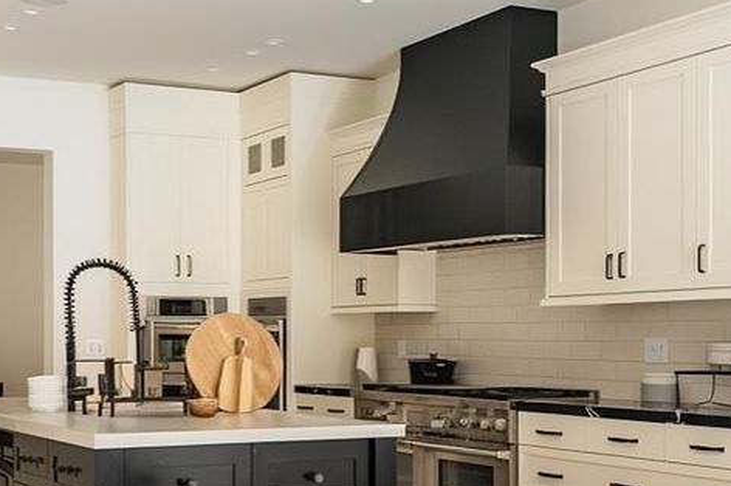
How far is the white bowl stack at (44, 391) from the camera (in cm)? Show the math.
Endpoints: (26, 394), (65, 394)
Actual span ~ 14.7 cm
Span in the image = 65 - 26 = 39 px
Focal length ~ 1210 px
Distance from the camera = focal length * actual span / span in the image = 1210 * 14.7 / 39 = 456.1 cm
